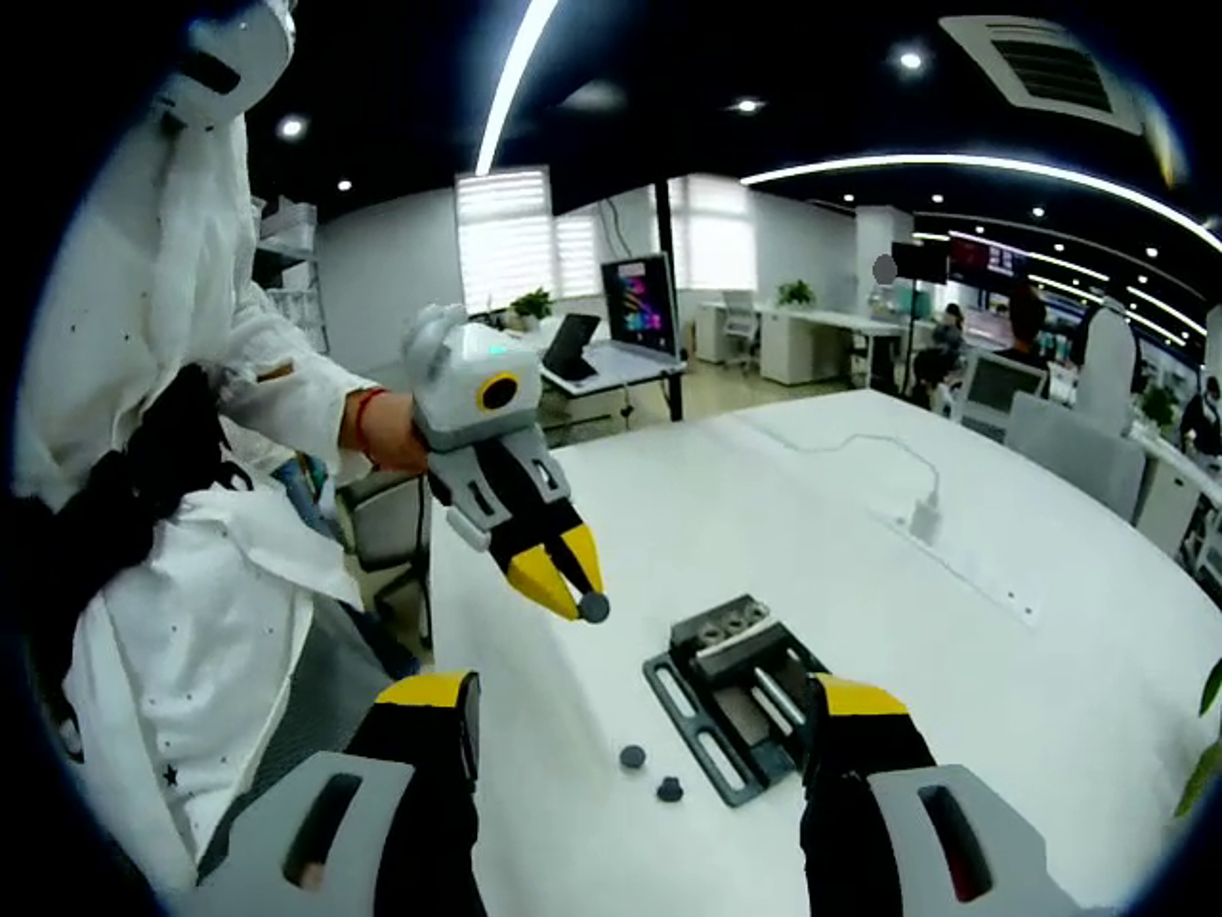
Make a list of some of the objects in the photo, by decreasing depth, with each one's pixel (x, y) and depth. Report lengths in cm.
- white cabinet: [711, 346]; 428.8 cm
- gray office chair: [741, 325]; 385.8 cm
- green potted plant: [797, 293]; 352.2 cm
- white cabinet: [787, 348]; 337.2 cm
- green potted plant: [533, 306]; 287.9 cm
- black computer monitor: [928, 264]; 230.6 cm
- gray office chair: [386, 520]; 101.3 cm
- laptop: [564, 360]; 85.4 cm
- black computer monitor: [640, 297]; 85.2 cm

